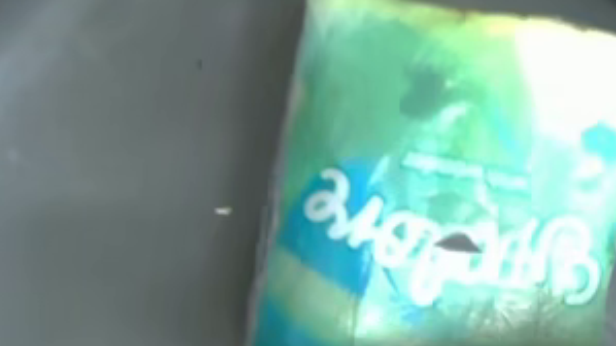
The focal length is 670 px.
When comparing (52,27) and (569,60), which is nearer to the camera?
(569,60)

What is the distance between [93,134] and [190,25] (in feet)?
0.09

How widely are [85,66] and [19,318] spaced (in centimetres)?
4.7

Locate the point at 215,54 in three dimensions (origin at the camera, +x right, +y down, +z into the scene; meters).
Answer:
(-0.016, -0.021, 0.126)

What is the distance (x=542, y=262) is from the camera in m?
0.09

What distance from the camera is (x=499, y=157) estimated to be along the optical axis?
0.299 ft

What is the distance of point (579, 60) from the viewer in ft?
0.30

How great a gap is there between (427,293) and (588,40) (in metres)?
0.04

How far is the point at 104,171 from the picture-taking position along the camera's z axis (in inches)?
5.04

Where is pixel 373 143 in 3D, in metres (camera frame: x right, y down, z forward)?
(0.009, -0.004, 0.093)

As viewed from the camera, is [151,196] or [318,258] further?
[151,196]

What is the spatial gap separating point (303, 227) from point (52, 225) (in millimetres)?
57

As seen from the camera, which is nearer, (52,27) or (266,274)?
(266,274)

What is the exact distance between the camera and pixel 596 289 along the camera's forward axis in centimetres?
9.1

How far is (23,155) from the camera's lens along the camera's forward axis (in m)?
0.13

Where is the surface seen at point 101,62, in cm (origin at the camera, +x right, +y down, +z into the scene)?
(-3.7, -2.0, 12.8)

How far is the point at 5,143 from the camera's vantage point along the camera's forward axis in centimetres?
12.9

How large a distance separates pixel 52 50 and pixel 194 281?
0.160 feet

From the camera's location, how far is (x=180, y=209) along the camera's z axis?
12.6cm

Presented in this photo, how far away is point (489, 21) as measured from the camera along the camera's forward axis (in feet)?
0.30

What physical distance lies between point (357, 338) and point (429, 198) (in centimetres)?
2.2
